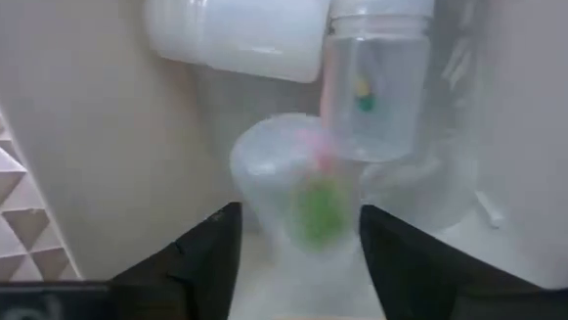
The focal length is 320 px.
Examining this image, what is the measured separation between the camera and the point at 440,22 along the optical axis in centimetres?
11.4

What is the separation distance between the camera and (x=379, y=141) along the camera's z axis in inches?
4.09

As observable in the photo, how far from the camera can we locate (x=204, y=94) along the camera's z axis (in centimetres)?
13.9

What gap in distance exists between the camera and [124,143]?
106 millimetres

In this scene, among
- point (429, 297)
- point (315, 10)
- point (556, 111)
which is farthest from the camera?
point (556, 111)

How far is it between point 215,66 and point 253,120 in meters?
0.035

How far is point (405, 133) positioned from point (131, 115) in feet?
0.304

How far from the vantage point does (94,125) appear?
3.78 inches

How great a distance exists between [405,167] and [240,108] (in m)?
0.075

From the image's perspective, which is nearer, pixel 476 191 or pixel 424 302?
pixel 424 302

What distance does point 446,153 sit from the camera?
5.13 inches

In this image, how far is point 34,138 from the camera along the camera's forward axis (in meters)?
0.081

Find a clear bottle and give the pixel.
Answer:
(303, 199)

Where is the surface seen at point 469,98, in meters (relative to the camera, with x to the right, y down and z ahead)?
(0.070, -0.023, 0.121)

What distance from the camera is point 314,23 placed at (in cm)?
9.5

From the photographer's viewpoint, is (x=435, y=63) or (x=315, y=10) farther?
(x=435, y=63)

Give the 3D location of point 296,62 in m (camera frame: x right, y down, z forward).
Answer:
(0.004, -0.031, 0.101)

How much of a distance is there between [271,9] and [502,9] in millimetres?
79
